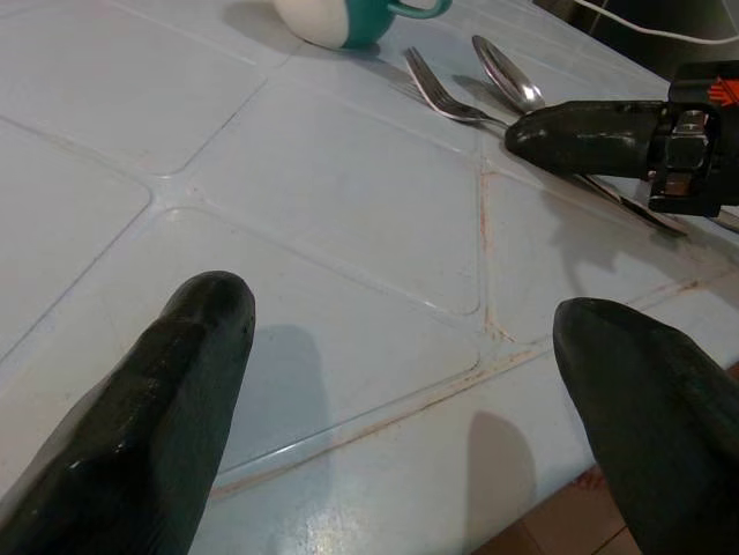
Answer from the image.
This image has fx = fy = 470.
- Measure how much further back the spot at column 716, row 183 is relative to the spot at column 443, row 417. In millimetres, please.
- Close to 74 mm.
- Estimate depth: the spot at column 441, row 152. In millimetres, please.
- Estimated at 213 mm.
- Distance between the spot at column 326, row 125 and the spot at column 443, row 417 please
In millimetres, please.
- My estimate is 134 mm.
